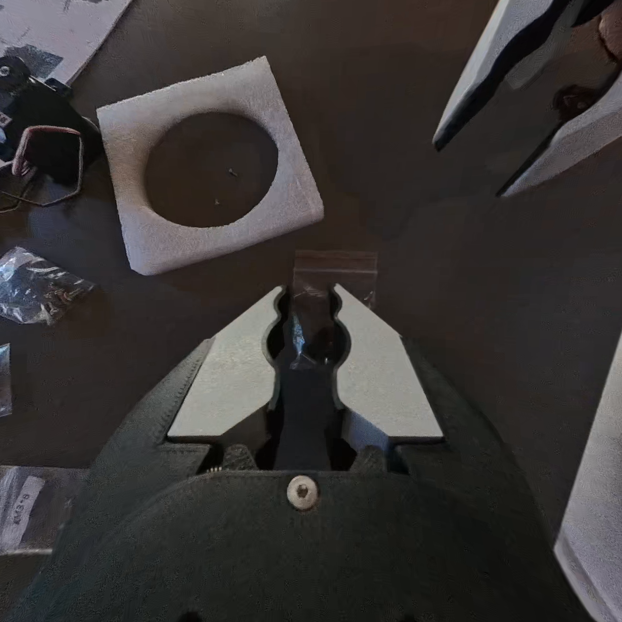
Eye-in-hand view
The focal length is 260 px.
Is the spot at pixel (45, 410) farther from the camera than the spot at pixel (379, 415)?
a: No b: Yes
b
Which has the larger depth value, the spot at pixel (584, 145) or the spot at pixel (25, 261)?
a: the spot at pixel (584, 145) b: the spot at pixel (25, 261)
b
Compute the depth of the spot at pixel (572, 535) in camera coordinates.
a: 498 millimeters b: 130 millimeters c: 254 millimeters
b
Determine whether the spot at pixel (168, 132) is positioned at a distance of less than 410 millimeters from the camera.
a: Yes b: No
a
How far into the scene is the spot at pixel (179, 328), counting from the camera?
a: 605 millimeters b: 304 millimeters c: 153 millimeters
c
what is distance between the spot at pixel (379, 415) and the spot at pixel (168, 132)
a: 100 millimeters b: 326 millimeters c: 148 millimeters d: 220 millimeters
d
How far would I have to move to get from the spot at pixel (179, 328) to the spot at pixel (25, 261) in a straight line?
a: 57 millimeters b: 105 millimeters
b
